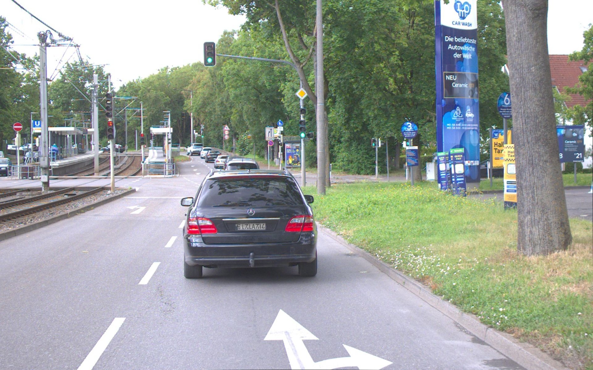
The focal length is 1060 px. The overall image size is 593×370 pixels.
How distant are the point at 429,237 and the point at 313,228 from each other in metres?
5.15

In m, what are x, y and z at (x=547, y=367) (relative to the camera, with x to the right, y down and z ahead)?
(1.80, 1.32, 7.52)

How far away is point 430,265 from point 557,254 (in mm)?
1741

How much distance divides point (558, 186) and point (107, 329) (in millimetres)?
5764

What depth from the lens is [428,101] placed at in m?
46.7

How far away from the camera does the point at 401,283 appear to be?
13567 mm

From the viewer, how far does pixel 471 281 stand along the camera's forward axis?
11.8 meters

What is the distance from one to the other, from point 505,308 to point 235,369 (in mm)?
2931

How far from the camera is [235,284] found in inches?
536

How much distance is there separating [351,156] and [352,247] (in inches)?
2272

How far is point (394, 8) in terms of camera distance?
3900 centimetres

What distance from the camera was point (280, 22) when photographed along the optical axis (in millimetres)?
43084

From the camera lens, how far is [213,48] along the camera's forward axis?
45.9 metres

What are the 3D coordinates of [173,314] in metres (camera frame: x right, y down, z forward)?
(-1.27, 1.38, 11.06)

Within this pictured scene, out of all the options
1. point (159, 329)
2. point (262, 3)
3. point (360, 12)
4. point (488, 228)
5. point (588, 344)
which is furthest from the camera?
point (262, 3)

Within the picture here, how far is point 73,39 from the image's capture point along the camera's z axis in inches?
1988

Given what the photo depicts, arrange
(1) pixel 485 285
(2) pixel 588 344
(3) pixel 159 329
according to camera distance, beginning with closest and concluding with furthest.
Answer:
(2) pixel 588 344, (3) pixel 159 329, (1) pixel 485 285

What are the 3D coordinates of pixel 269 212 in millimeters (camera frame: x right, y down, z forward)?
(-303, 385, 12939)

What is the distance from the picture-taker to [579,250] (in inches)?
501

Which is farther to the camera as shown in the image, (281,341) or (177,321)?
(177,321)

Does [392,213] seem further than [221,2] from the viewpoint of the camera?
No

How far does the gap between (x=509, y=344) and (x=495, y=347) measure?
0.98ft

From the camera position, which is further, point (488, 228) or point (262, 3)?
point (262, 3)
